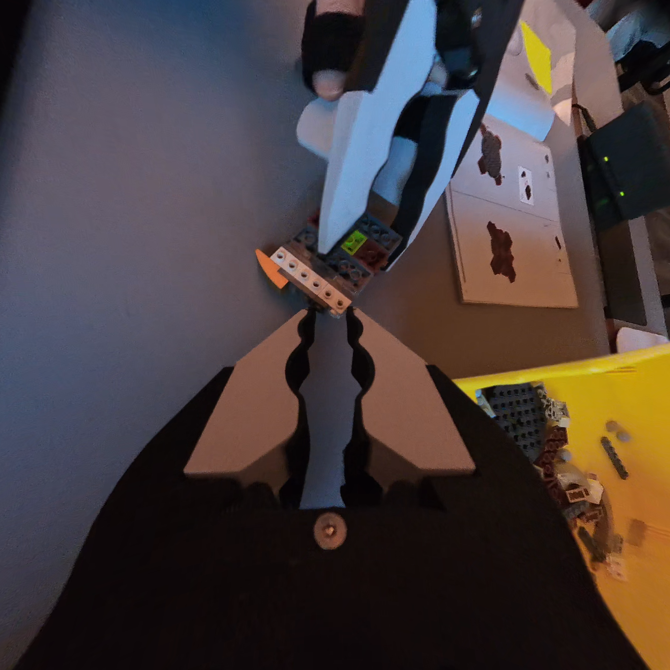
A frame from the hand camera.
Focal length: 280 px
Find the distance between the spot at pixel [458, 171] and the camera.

about 9.6 inches

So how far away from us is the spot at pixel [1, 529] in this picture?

about 3.9 inches

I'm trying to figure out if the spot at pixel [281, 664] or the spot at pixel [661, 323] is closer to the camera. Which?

the spot at pixel [281, 664]

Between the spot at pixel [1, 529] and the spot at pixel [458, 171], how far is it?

about 13.4 inches

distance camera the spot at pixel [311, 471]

about 5.9 inches

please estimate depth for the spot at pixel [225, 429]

about 2.9 inches

